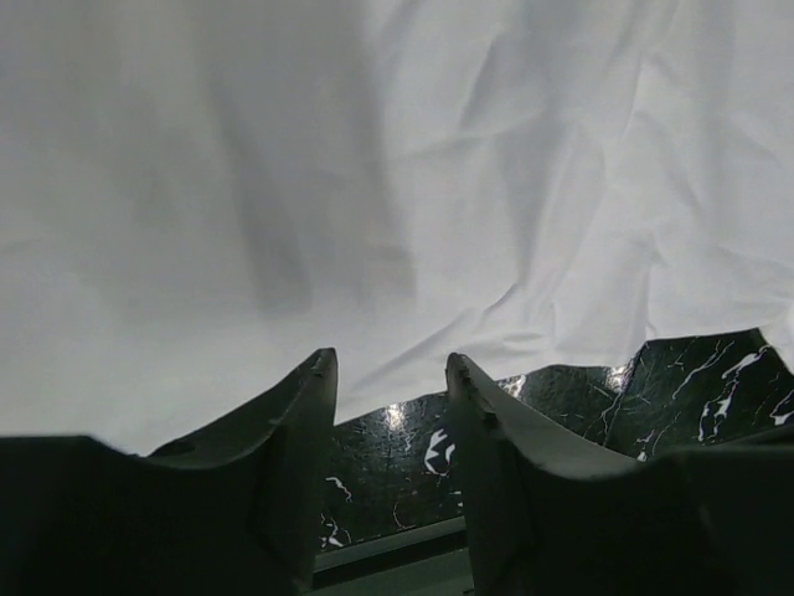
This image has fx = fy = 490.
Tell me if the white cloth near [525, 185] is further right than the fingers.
Yep.

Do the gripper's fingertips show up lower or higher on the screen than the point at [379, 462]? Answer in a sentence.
In the shot, the gripper's fingertips appear higher than the point at [379, 462].

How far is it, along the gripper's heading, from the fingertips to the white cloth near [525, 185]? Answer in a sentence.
Along where the gripper points, the separation between its tips and the white cloth near [525, 185] is 5.0 centimeters.

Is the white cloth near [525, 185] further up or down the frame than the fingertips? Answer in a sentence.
In the frame, the white cloth near [525, 185] appears further up.

